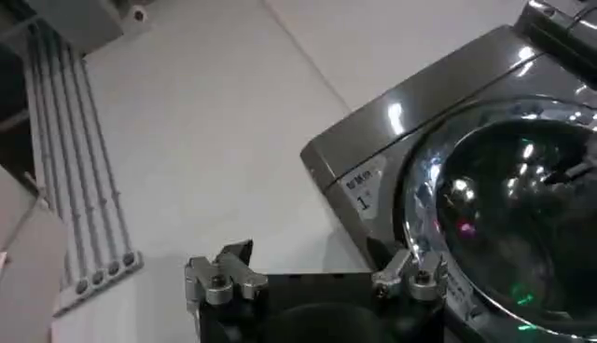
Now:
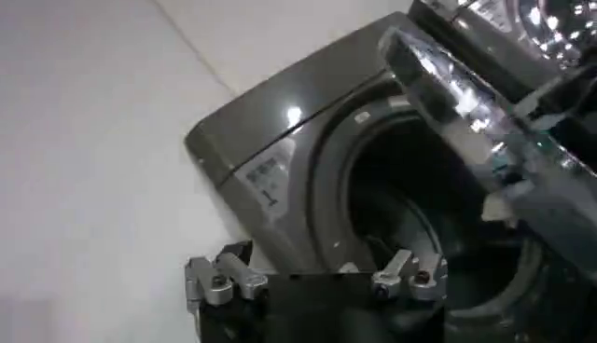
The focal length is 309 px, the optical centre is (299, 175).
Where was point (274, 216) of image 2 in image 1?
[366, 219]
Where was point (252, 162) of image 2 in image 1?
[352, 173]
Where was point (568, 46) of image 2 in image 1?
out of view
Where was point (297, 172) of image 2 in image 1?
[386, 183]
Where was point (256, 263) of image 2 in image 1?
[351, 252]
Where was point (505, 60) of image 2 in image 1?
out of view
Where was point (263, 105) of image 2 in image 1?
[363, 126]
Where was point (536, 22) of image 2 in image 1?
out of view
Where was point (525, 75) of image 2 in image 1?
out of view
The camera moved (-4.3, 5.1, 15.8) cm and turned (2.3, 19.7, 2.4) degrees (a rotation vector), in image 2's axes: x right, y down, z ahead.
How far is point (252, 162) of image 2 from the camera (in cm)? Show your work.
In image 1: (352, 173)
Lens distortion: small
With the camera's turn undone = (352, 173) rotated by (-2.3, -19.7, -2.4) degrees = (245, 186)
Disparity in y = 186 - 162 = 24 px
Pixels from centre = 186 - 175 = 11 px
Depth = (focal length * move down - pixels from centre * move ahead) / disparity = (309 * 5.1 - 11 * 15.8) / 24 = (1575.9 - 173.8) / 24 = 1402.1 / 24 = 58.4 cm
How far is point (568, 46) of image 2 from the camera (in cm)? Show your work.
In image 1: out of view, so can't triangulate
Depth by eye: about 77.7 cm
